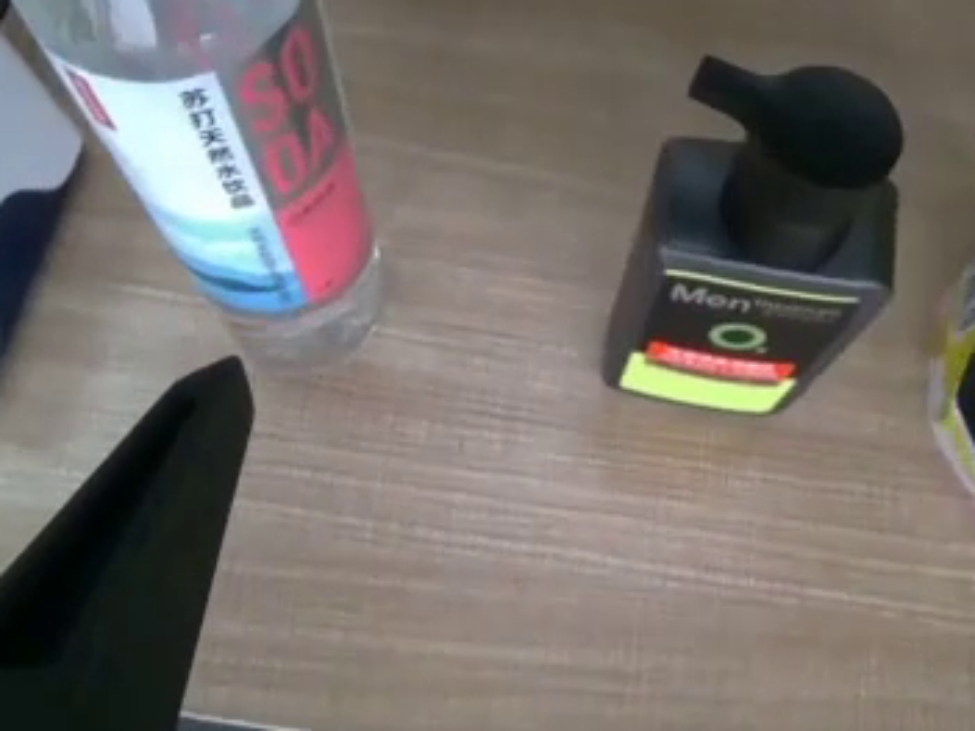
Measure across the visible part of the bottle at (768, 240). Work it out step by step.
Actual span ~ 6.0 cm
Opposite edges: (648, 204), (892, 278)
Apparent span = sqrt((892 - 648)**2 + (278 - 204)**2) = 255 px
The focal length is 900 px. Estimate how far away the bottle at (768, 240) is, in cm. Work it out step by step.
Depth = focal length * actual span / apparent span = 900 * 6.0 / 255 = 21.2 cm
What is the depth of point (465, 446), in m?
0.304
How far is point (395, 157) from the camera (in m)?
0.337
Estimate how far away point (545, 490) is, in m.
0.301
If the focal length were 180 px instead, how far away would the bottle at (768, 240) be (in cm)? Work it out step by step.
Depth = focal length * actual span / apparent span = 180 * 6.0 / 255 = 4.2 cm
